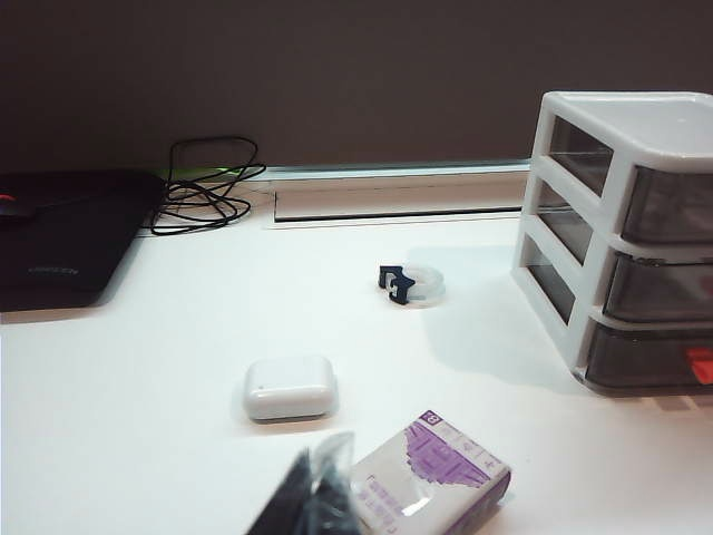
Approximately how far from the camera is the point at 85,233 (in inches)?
18.26

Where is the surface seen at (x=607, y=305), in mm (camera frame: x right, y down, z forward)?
(144, 22, 303)

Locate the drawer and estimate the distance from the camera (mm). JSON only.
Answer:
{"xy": [624, 234], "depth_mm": 282}

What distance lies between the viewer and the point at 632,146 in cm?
26.6

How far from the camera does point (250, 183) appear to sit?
624 mm

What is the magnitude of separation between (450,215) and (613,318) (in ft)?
0.933

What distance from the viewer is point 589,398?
324 mm

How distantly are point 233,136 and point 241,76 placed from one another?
0.071m

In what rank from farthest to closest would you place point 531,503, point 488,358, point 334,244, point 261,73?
1. point 261,73
2. point 334,244
3. point 488,358
4. point 531,503

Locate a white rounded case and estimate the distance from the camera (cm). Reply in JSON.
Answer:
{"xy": [290, 388], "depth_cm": 30.0}

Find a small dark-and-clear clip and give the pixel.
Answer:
[410, 283]

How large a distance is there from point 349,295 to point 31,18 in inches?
17.52

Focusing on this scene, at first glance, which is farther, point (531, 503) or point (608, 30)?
point (608, 30)

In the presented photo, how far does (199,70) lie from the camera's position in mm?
568

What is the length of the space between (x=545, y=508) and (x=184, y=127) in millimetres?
541

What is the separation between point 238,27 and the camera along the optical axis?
1.803 ft

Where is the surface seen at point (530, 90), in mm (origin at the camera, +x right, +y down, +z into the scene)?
(202, -219, 624)

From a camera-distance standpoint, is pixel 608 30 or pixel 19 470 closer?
pixel 19 470

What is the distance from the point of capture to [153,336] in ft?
1.219

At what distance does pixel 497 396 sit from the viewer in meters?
0.325
